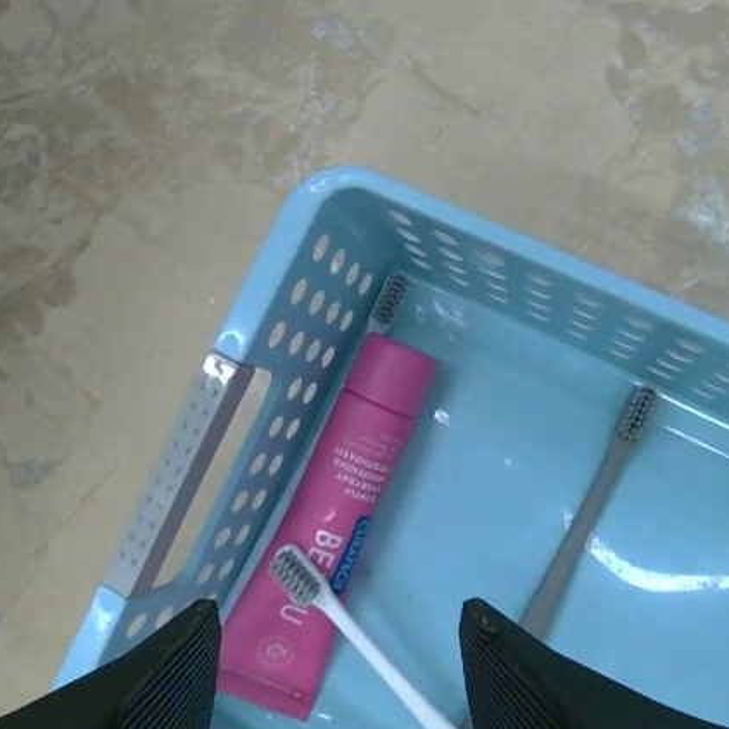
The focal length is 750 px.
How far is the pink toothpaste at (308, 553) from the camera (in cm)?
28.9
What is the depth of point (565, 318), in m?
0.240
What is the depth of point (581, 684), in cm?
9.2
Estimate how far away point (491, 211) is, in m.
0.286
